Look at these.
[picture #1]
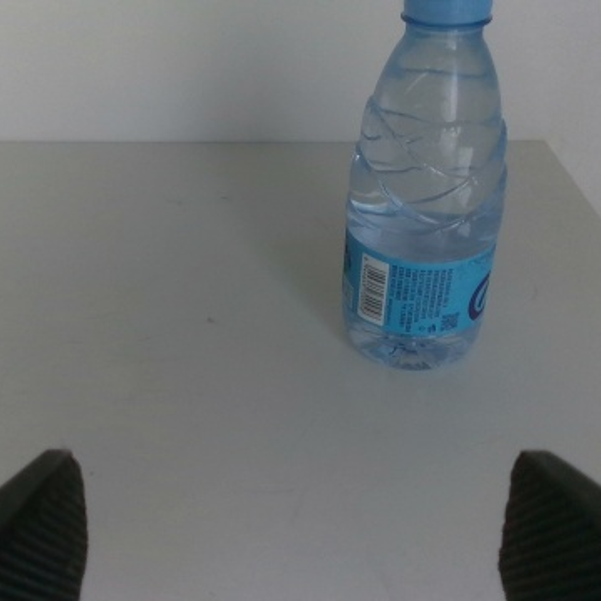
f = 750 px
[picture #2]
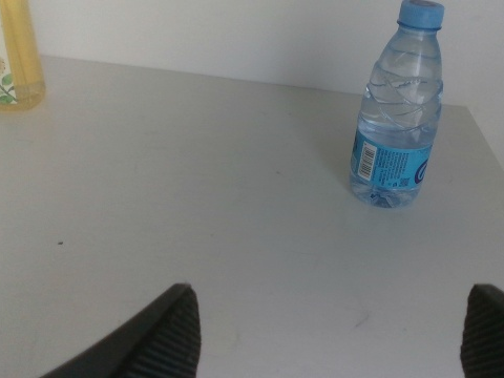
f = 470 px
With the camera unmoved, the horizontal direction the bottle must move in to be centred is left.
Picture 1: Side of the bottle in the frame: right.
